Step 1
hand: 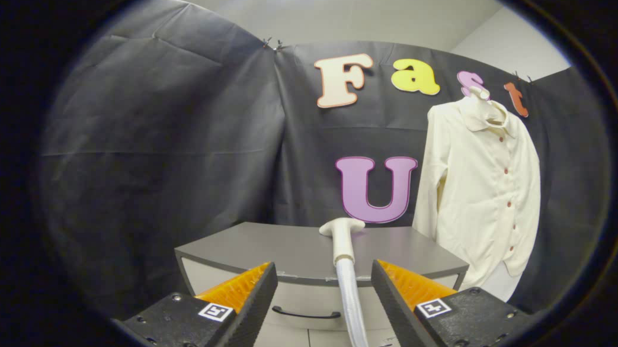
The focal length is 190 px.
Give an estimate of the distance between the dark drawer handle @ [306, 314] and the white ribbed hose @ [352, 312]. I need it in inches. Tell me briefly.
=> I get 4.3in.
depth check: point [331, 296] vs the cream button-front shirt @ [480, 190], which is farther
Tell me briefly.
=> Looks like the cream button-front shirt @ [480, 190].
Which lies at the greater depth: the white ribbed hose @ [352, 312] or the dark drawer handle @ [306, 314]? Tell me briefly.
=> The dark drawer handle is the more distant one.
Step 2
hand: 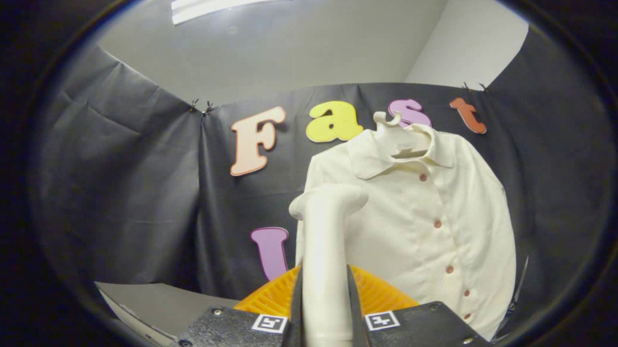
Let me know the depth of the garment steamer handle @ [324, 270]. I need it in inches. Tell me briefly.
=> Close to 4.2in.
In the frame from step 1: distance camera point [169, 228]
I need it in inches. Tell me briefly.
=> About 15.2in.
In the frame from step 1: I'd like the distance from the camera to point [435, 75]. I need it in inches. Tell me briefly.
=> Its depth is about 26.9in.
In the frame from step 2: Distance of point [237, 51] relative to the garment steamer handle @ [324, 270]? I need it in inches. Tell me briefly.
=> Approximately 88.5in.
